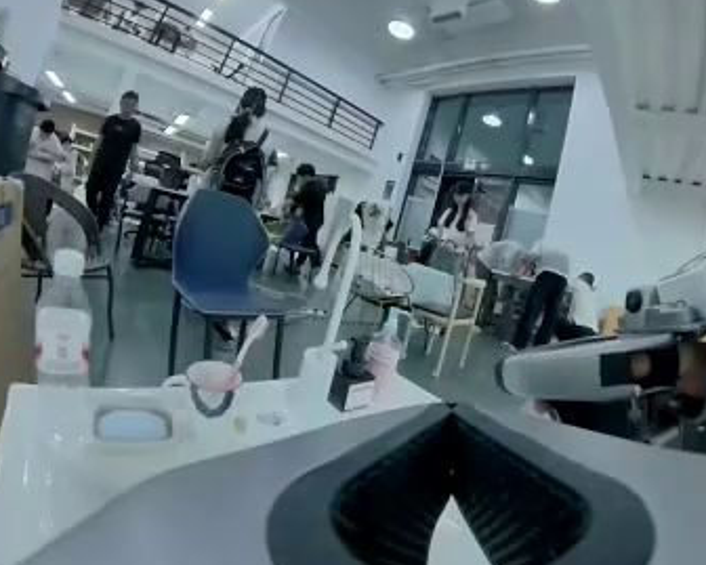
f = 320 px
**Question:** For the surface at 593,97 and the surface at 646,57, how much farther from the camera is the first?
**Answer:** 2.17 m

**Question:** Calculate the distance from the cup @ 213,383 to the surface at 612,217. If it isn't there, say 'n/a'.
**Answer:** 4.80 m

